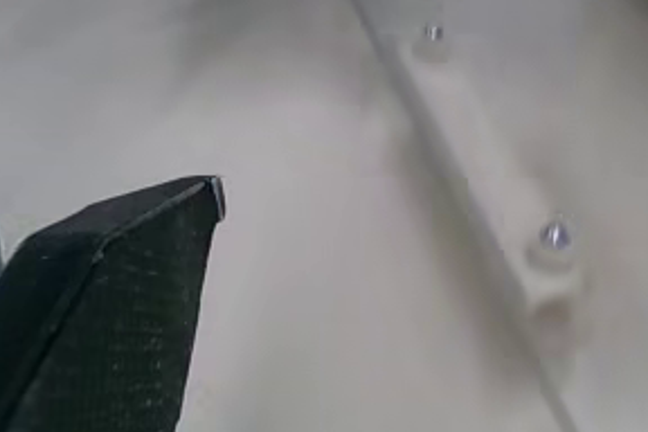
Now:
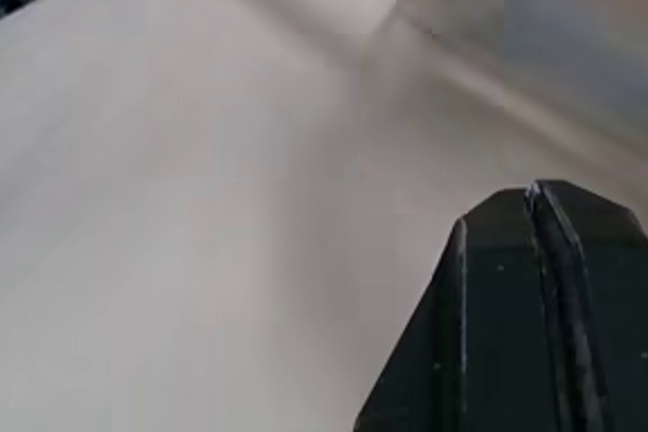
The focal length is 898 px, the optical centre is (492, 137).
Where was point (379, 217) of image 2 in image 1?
[549, 51]
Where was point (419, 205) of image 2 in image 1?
[587, 52]
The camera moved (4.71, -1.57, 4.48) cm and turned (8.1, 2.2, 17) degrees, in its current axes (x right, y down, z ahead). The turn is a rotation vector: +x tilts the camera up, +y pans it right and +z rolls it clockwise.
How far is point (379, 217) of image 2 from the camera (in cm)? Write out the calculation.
In image 1: (549, 51)
Lens distortion: small
Corrected for the turn = (549, 51) rotated by (-8.1, -2.2, -17) degrees = (506, 169)
Parallax in x = 506 - 379 = 127 px
Pixels from centre = 506 - 492 = 14 px
Depth = (focal length × move right - pixels from centre × move ahead) / parallax = (898 × 4.71 - 14 × 4.48) / 127 = (4229.58 - 62.72) / 127 = 4166.86 / 127 = 32.8 cm
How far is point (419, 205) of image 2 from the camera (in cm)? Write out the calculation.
In image 1: (587, 52)
Lens distortion: small
Corrected for the turn = (587, 52) rotated by (-8.1, -2.2, -17) degrees = (542, 159)
Parallax in x = 542 - 419 = 123 px
Pixels from centre = 542 - 492 = 50 px
Depth = (focal length × move right - pixels from centre × move ahead) / parallax = (898 × 4.71 - 50 × 4.48) / 123 = (4229.58 - 224) / 123 = 4005.58 / 123 = 32.6 cm
